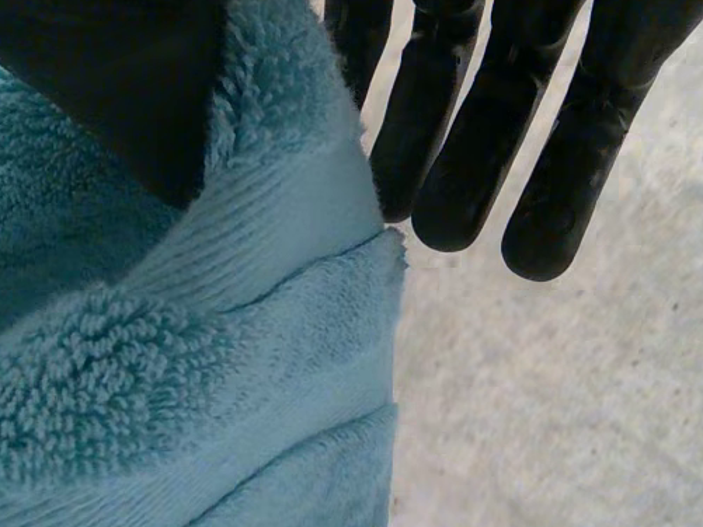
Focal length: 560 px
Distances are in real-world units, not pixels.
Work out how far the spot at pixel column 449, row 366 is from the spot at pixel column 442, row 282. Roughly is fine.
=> Looks like 0.10 m.
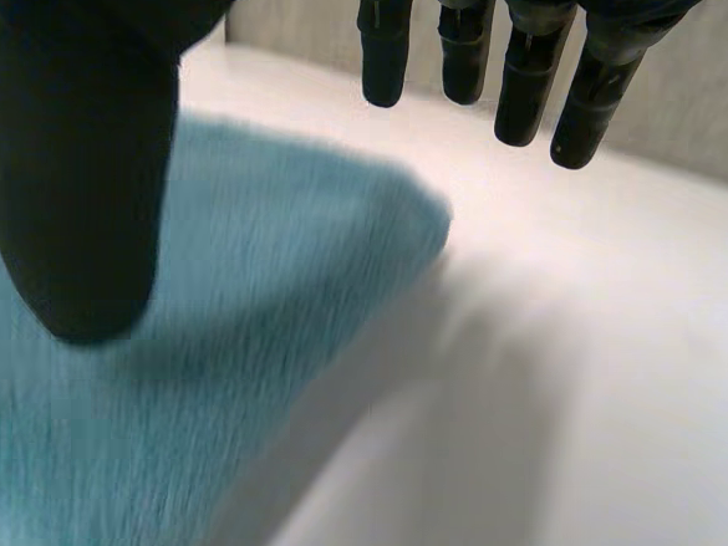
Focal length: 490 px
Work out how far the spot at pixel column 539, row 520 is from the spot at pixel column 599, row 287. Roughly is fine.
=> Looks like 0.17 m.
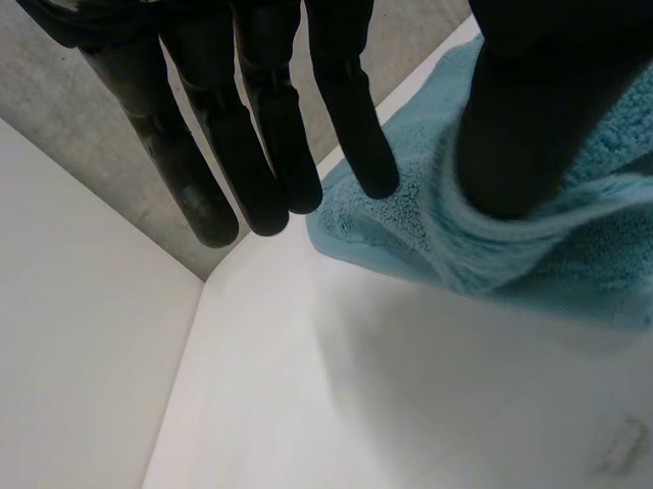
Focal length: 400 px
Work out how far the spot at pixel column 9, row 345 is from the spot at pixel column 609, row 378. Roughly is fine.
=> Looks like 0.38 m.
